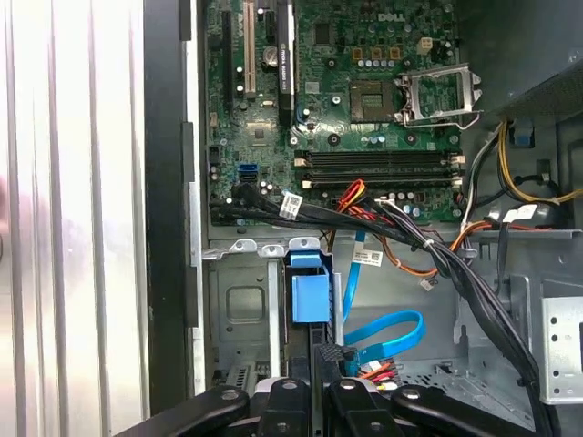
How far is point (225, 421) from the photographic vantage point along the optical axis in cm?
9.8

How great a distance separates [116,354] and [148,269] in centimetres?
22.1

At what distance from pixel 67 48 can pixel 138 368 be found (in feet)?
1.062

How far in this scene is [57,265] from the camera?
1.148 feet

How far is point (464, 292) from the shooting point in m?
0.270

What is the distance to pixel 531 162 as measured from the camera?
36.5 cm

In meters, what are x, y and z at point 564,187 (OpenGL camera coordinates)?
(0.277, 0.036, -0.360)

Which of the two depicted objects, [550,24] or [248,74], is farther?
[248,74]

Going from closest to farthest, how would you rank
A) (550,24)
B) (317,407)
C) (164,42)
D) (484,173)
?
(317,407), (164,42), (550,24), (484,173)

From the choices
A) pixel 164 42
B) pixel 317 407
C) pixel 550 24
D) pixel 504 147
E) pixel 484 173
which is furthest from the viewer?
pixel 484 173

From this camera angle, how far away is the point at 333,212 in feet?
0.881

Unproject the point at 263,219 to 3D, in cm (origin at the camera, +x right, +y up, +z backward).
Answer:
(-2.0, 0.2, -28.8)

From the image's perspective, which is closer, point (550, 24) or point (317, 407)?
point (317, 407)

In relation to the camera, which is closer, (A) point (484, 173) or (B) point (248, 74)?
(B) point (248, 74)

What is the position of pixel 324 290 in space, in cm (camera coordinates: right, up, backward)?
(2.0, -3.8, -20.4)

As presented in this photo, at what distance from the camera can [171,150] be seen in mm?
185

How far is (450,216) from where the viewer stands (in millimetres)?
351

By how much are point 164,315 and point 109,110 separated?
26.1 centimetres

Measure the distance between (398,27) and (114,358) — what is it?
42.8 centimetres

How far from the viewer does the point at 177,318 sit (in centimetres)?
18.3

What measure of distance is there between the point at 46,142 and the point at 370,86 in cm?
32.0

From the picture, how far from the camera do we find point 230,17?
34.0 centimetres

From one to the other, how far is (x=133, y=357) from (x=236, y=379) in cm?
11.2
